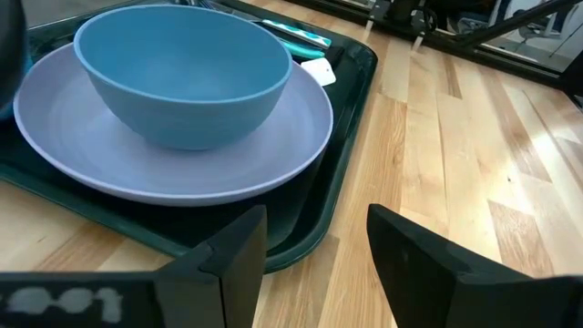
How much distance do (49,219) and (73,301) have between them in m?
0.20

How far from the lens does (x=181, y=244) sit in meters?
0.19

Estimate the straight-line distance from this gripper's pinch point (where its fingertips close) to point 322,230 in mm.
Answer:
93

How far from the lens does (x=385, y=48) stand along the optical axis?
55.5 centimetres

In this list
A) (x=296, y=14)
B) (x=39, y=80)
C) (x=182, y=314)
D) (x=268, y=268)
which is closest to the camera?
(x=182, y=314)

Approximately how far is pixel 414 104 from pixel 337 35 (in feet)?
0.58

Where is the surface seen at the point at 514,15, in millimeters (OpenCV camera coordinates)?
(421, -288, 556)

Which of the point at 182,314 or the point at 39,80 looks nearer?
the point at 182,314

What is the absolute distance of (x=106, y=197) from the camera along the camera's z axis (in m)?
0.20

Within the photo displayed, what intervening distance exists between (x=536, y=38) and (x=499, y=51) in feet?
0.24

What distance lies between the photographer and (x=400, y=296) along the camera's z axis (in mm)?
82

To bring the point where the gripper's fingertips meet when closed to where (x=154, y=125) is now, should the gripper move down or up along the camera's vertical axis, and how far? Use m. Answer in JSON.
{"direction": "up", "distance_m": 0.045}

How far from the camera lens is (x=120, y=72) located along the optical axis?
234 mm

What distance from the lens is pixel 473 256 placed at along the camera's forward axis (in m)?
0.07

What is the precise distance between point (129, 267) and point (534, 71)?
76.6 cm

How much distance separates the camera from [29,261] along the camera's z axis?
0.17 metres

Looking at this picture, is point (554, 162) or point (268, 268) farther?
point (554, 162)

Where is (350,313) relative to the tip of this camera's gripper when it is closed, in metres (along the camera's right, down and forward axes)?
(0.025, 0.072, 0.073)

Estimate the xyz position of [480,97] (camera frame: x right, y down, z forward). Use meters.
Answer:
(0.307, -0.115, 0.481)

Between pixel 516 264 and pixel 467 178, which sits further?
pixel 467 178

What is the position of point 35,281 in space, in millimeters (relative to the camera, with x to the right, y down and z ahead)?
(-31, 14, 35)

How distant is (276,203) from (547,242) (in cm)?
25.0

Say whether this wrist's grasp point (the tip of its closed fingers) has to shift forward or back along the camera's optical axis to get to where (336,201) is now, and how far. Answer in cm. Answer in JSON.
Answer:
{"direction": "forward", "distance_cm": 11.6}

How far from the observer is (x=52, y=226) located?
0.18m

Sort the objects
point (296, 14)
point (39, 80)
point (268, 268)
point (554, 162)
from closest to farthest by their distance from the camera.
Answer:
1. point (268, 268)
2. point (39, 80)
3. point (554, 162)
4. point (296, 14)

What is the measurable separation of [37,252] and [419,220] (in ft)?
0.88

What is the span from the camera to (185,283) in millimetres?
42
